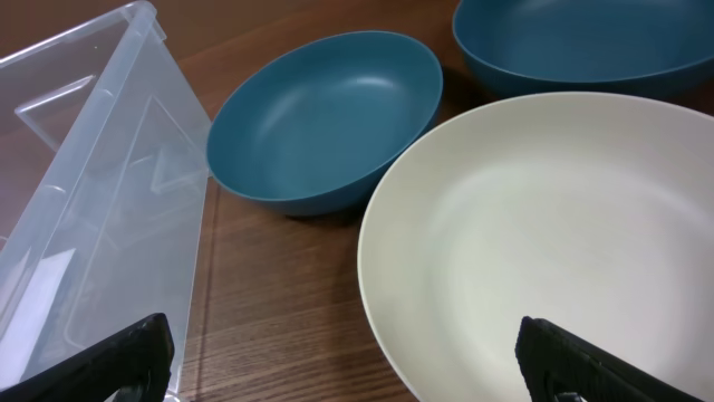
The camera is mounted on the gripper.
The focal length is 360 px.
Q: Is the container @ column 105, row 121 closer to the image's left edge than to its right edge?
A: Yes.
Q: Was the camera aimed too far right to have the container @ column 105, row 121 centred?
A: Yes.
